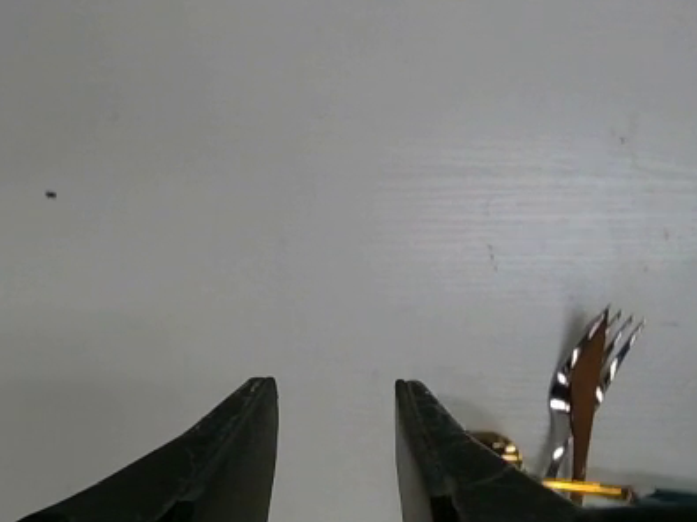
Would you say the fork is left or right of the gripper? right
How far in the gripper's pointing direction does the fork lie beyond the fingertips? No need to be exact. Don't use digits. thirteen centimetres
